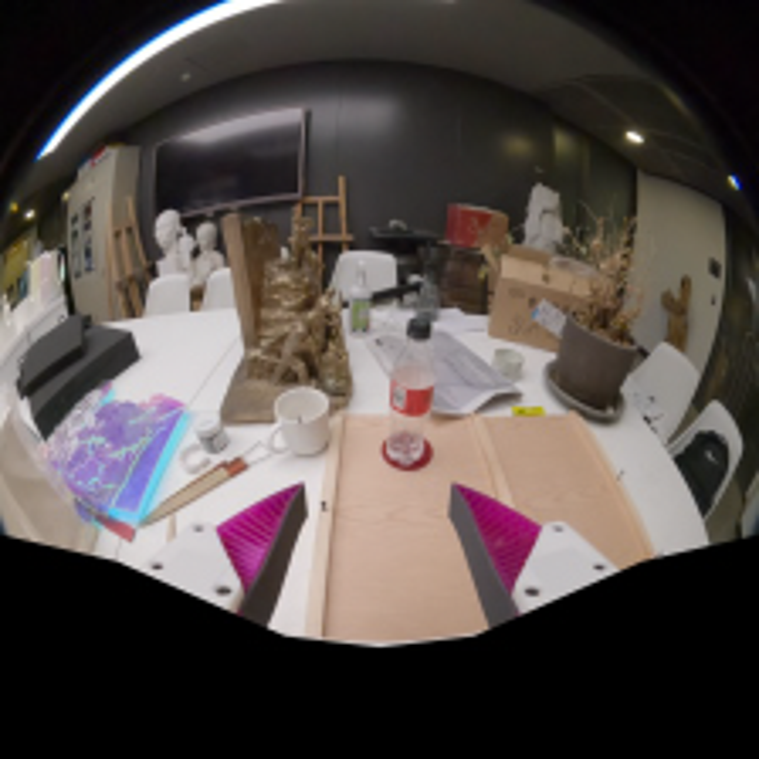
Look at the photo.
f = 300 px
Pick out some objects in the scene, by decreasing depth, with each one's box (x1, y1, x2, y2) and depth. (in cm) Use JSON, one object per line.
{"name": "white chair", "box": [329, 251, 396, 302], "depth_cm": 148.9}
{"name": "white chair", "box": [142, 274, 190, 319], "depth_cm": 143.5}
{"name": "white chair", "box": [200, 268, 237, 312], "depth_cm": 137.8}
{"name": "clear plastic bottle", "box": [349, 261, 373, 335], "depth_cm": 81.6}
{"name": "cardboard box", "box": [488, 247, 590, 352], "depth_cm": 81.3}
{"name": "potted dried plant", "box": [556, 213, 644, 410], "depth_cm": 54.1}
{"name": "white mug", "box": [268, 386, 329, 454], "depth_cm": 52.5}
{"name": "wooden handled knife", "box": [142, 457, 251, 525], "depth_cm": 44.0}
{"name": "clear plastic bottle", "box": [386, 319, 434, 468], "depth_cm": 38.1}
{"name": "wooden drawing board", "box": [305, 413, 654, 644], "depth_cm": 33.2}

